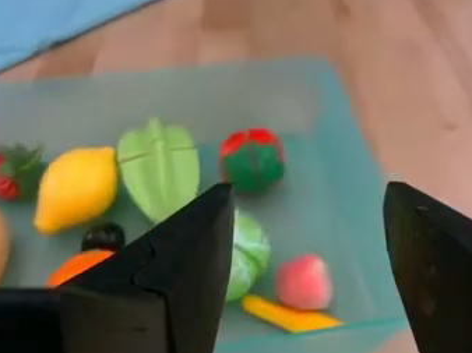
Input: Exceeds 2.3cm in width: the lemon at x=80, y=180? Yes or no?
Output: Yes.
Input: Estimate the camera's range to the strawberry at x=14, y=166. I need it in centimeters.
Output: I'd estimate 28.3cm.
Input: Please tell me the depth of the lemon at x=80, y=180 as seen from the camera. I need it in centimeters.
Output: 26.7cm from the camera.
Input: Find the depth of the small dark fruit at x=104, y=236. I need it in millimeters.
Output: 257mm, roughly.
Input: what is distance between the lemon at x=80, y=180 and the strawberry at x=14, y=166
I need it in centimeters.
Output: That's roughly 5.1cm.
